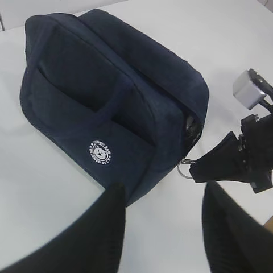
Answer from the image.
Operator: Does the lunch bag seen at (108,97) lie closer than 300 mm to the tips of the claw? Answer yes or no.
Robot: Yes.
